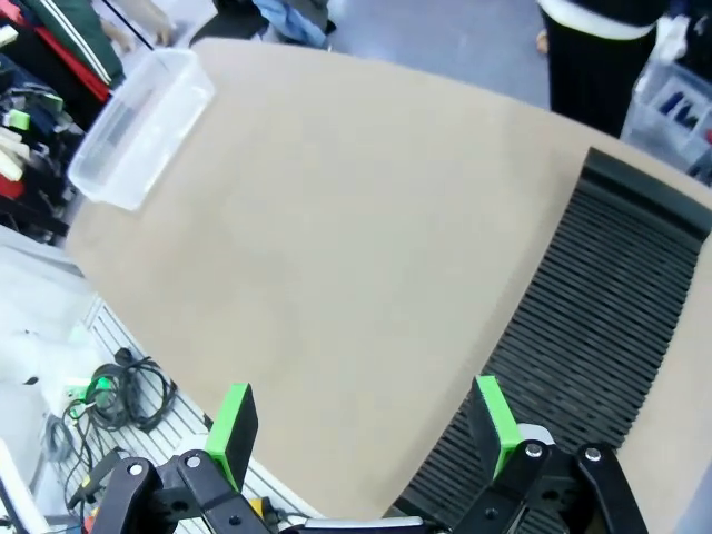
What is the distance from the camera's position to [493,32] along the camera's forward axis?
1.65 meters

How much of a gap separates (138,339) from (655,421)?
74.0 centimetres

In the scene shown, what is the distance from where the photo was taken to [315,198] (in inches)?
21.90

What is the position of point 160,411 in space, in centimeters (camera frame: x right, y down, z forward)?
(-38.6, 26.8, 69.9)

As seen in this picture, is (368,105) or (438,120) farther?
(368,105)

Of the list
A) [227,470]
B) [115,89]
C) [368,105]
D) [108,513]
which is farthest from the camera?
[115,89]

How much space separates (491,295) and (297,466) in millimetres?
312

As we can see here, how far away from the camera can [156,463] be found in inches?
26.85

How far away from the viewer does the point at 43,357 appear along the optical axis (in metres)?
0.66

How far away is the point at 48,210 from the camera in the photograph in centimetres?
205.2

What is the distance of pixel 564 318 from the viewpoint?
38.7 centimetres

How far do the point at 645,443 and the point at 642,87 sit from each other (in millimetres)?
1599

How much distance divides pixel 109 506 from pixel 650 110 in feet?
6.24

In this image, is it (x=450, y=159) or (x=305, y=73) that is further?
(x=305, y=73)

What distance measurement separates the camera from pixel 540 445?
9.6 centimetres

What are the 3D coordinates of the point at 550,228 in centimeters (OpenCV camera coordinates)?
(22.9, -5.5, 43.8)

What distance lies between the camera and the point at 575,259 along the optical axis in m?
0.40

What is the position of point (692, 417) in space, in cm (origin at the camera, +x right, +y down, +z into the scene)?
(36.8, 15.7, 30.9)

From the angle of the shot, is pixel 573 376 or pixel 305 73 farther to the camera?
pixel 305 73

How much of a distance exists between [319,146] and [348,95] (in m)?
0.10

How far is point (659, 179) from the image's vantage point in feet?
1.30

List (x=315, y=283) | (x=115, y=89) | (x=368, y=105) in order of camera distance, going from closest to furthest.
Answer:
(x=315, y=283) → (x=368, y=105) → (x=115, y=89)

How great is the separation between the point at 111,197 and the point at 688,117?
1.96 m
